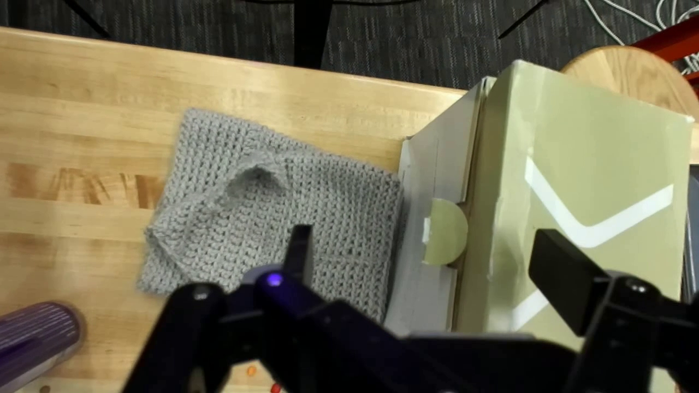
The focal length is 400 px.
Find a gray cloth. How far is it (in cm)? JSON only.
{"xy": [273, 224], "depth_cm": 30.8}
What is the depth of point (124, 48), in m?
0.320
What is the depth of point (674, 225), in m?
0.198
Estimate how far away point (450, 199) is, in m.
0.212
